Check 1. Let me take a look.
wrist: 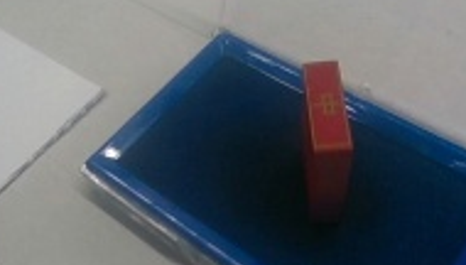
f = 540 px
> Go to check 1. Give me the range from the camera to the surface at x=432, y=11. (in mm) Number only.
251
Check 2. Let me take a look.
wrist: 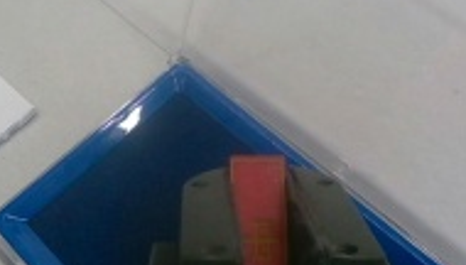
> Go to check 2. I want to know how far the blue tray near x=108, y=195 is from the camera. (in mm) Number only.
163
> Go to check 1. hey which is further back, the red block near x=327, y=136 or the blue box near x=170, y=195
blue box
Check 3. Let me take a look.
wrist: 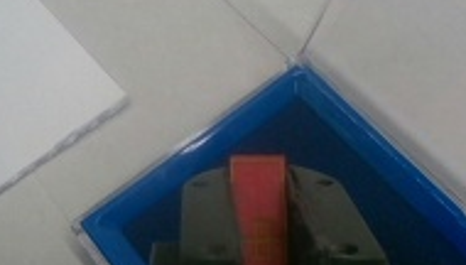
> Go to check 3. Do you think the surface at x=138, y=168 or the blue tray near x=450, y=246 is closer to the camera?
blue tray near x=450, y=246
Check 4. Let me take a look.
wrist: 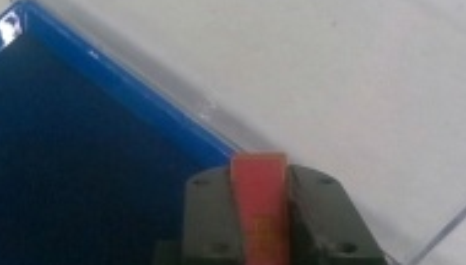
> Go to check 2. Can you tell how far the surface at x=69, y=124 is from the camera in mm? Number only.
195
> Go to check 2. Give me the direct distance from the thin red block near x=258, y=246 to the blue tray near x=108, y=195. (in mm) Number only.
79
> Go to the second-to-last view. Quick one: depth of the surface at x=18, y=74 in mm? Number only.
186
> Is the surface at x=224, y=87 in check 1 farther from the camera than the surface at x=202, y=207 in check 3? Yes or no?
yes
